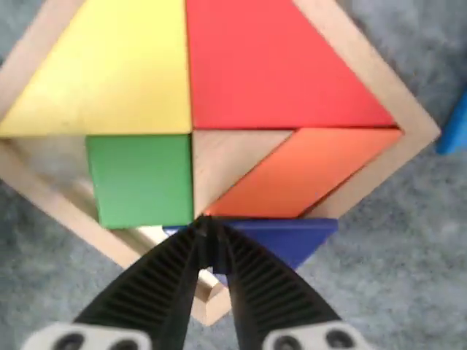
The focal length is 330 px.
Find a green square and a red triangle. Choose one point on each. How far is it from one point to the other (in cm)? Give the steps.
Green square: pixel (139, 179), depth ≈ 12.1 cm
Red triangle: pixel (270, 65), depth ≈ 10.5 cm
Gap in the image plane ≈ 5.8 cm
Depth gap = 12.1 − 10.5 = 1.6 cm
Straight-line distance = √(gap in the image plane² + depth gap²) = √(5.8² + 1.6²) = 6.0 cm
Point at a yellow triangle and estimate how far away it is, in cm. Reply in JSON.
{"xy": [125, 81], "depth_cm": 10.8}
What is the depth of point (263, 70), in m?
0.106
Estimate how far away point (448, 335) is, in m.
0.153
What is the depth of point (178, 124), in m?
0.112
